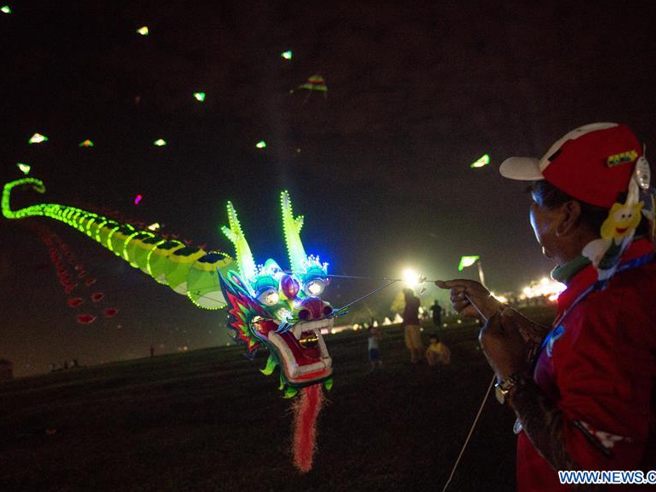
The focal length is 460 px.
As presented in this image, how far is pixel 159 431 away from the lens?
328 inches

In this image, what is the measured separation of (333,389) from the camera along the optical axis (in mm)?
10180

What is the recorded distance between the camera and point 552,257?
72.0 inches

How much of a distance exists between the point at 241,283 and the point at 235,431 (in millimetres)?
3814

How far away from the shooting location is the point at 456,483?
4.67 meters

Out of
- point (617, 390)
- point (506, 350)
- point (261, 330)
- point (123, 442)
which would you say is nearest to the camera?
point (617, 390)

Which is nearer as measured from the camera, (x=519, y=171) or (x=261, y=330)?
(x=519, y=171)

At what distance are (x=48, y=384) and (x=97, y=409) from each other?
9416mm

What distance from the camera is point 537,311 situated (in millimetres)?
28104

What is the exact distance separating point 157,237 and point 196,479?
4.34 metres

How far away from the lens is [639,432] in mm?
1225

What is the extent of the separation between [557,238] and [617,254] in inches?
11.5

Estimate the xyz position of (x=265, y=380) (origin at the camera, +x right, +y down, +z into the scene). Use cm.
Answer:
(-178, 382, 1295)

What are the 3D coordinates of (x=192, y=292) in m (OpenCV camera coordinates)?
(-2.01, 0.69, 6.69)

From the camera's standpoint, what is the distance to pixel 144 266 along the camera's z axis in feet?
27.2

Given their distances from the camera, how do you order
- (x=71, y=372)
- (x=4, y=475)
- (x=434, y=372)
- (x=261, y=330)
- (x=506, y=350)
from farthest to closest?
(x=71, y=372) > (x=434, y=372) > (x=4, y=475) > (x=261, y=330) > (x=506, y=350)

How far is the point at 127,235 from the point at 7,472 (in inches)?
190

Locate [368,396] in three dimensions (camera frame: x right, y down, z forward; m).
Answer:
(0.80, 2.99, 9.14)

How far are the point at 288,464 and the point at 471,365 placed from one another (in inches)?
282

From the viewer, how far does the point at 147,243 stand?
8.62 meters

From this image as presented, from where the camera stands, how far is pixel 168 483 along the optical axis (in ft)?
18.0

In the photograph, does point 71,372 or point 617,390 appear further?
point 71,372

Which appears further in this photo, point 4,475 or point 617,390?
point 4,475
